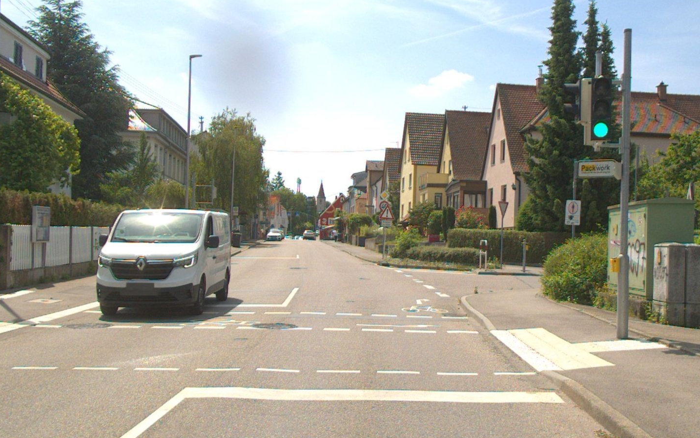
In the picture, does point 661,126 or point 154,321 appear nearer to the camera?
point 154,321

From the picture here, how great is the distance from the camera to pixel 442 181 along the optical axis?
6775cm

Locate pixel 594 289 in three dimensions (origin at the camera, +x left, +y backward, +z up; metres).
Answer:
(-5.63, -17.91, -1.53)

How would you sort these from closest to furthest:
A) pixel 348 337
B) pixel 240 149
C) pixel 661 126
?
pixel 348 337 < pixel 661 126 < pixel 240 149

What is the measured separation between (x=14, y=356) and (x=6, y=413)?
12.0 feet

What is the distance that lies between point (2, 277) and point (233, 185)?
52.6 meters

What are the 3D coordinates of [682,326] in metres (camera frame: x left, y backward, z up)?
(-5.83, -13.57, -1.80)

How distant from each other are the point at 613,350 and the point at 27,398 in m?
7.16

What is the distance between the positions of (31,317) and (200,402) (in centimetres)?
847

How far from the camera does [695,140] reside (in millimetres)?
42070

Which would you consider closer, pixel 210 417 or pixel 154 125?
pixel 210 417

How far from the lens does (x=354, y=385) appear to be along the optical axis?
8388 mm

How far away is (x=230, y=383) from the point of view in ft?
27.7

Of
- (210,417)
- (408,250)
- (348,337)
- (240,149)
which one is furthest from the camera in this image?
(240,149)

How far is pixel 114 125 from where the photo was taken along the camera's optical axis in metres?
45.9

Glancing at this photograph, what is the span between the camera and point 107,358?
10360mm

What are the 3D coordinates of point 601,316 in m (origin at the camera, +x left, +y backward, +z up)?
(-4.73, -14.60, -1.75)

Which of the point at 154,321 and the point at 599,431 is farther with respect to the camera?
the point at 154,321

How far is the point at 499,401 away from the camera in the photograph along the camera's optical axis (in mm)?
7647

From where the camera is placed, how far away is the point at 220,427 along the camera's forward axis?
21.6 ft

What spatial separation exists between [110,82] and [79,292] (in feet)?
98.8

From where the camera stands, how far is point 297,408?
732 centimetres

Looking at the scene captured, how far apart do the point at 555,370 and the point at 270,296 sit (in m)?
12.1
